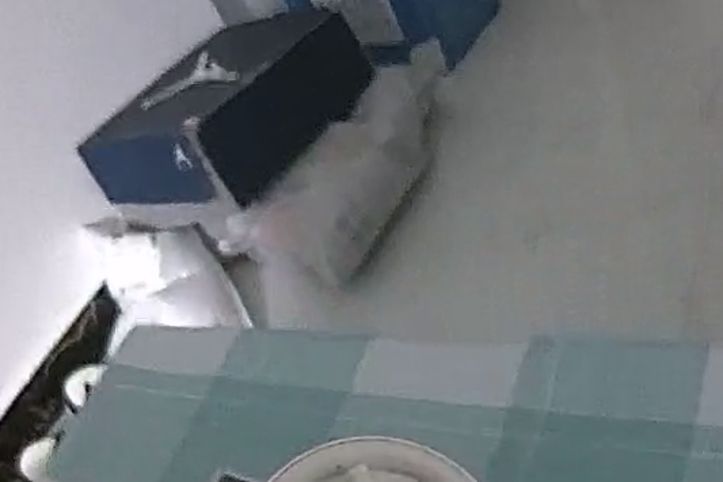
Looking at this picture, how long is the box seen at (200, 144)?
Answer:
40.7 cm
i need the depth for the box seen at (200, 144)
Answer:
95.7 cm
